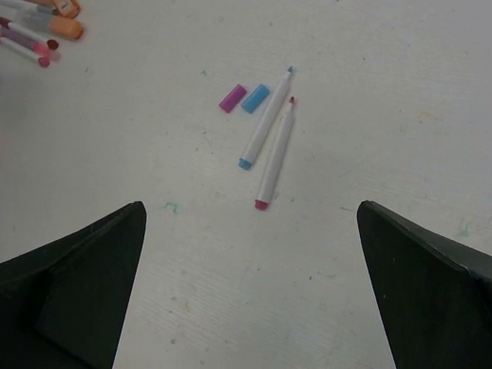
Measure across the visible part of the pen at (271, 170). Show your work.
Physical size ≈ 11.2 cm
Edges: (260, 210), (293, 98)
Size in the image = √((293 - 260)² + (210 - 98)²) = 117 px
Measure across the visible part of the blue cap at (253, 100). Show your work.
Physical size ≈ 3.1 cm
Edges: (245, 110), (265, 86)
Size in the image = √((265 - 245)² + (110 - 86)²) = 31 px
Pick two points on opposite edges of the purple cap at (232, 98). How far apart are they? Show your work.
Physical size ≈ 3.0 cm
Edges: (222, 109), (243, 88)
Size in the image = √((243 - 222)² + (109 - 88)²) = 30 px
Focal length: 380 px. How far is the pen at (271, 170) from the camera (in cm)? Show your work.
Distance = focal length × physical size / size in the image = 380 × 11.2 / 117 = 36.4 cm
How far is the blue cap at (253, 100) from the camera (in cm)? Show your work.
Distance = focal length × physical size / size in the image = 380 × 3.1 / 31 = 38.0 cm
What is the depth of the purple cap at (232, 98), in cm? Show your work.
Distance = focal length × physical size / size in the image = 380 × 3.0 / 30 = 38.0 cm
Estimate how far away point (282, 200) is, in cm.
34.2
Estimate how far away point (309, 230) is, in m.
0.328
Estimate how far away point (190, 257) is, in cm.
35.0
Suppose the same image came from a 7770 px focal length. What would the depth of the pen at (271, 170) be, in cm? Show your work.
Distance = focal length × physical size / size in the image = 7770 × 11.2 / 117 = 743.8 cm
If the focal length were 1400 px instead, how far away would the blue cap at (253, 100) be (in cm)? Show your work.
Distance = focal length × physical size / size in the image = 1400 × 3.1 / 31 = 140.0 cm
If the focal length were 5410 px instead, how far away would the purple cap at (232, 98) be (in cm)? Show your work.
Distance = focal length × physical size / size in the image = 5410 × 3.0 / 30 = 541.0 cm
